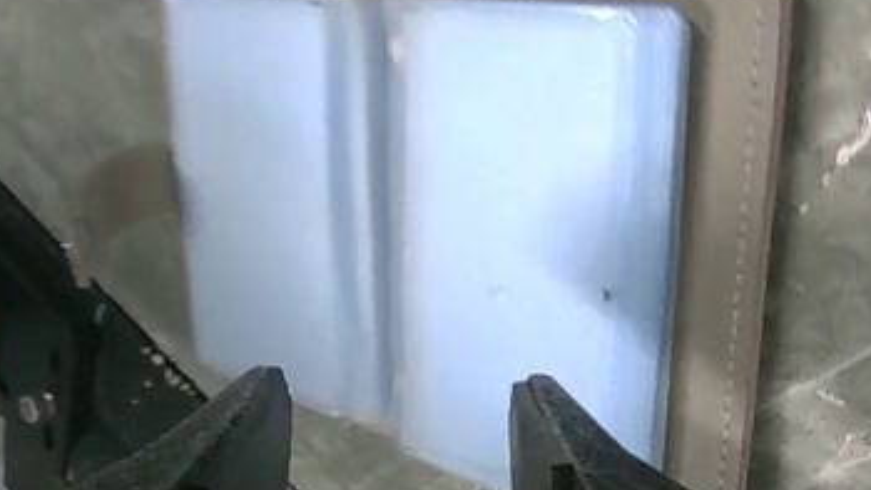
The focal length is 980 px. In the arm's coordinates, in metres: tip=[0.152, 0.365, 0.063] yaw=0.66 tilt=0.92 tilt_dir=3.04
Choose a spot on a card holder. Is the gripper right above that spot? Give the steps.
Card holder: at (444, 232)
Where the gripper would land: (566, 323)
Offset right in the picture ~ -0.029 m
Offset up in the picture ~ 0.011 m
Picture right, in the arm's axes = (cos(yaw), sin(yaw)) = (cos(0.66), sin(0.66)) = (0.790, 0.613)
Picture up, in the arm's axes = (-sin(yaw), cos(yaw)) = (-0.613, 0.790)
Move = offset right * picture right + offset up * picture up = -0.029 * (0.790, 0.613) + 0.011 * (-0.613, 0.790) = (-0.030, -0.009) m
Goal = tip + move = (0.152, 0.365) + (-0.030, -0.009) = (0.122, 0.356) m
Length of the move = sqrt((-0.030)**2 + (-0.009)**2) = 0.031 m
Lined up (within 0.02 m)? 0.031 >= 0.02, so no
